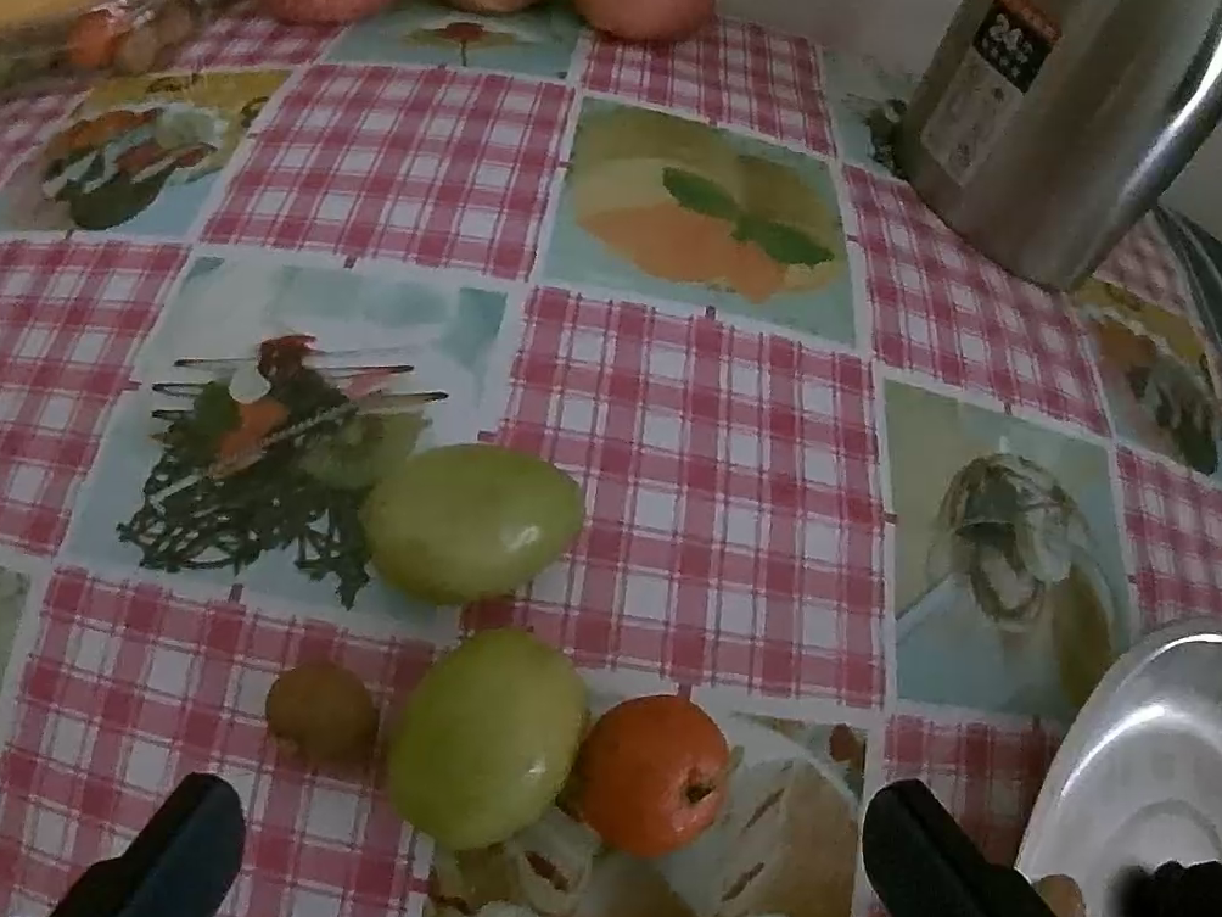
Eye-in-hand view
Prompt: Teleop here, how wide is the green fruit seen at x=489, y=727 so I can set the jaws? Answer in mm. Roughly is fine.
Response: Roughly 38 millimetres

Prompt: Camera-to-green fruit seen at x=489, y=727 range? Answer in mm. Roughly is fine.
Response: Roughly 153 millimetres

